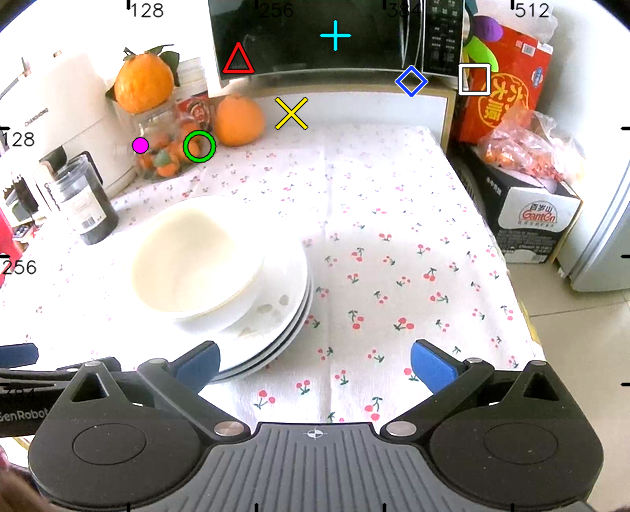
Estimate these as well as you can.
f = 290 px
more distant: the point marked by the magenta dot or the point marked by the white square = point marked by the white square
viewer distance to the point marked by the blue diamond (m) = 0.494
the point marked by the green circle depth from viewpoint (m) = 0.451
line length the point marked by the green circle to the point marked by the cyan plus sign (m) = 0.309
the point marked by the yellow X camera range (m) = 0.534
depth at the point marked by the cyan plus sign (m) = 0.384
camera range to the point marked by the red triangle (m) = 0.408
